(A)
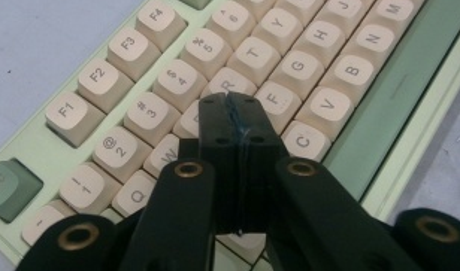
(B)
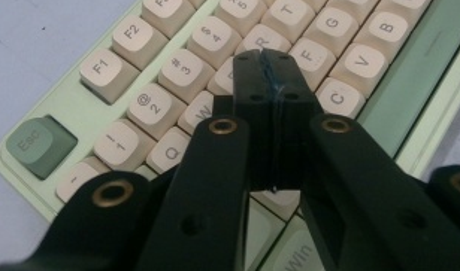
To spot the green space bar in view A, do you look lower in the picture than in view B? yes
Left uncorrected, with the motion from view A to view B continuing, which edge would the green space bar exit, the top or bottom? top
